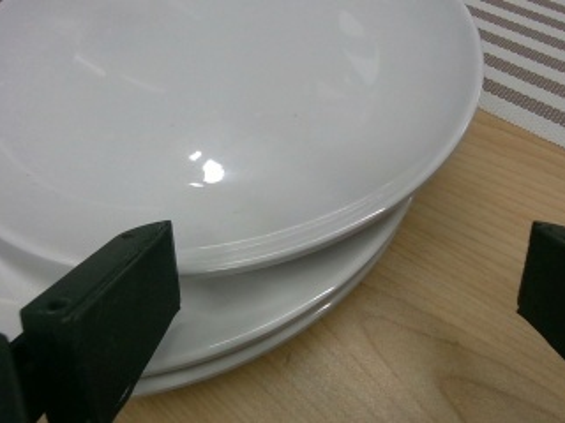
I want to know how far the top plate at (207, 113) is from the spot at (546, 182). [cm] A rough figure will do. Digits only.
15

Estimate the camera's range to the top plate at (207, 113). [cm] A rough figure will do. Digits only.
17

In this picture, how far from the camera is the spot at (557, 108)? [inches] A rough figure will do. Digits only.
7

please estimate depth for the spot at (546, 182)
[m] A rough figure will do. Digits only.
0.15

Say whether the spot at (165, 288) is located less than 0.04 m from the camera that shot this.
no

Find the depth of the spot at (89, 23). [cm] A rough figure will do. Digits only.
18

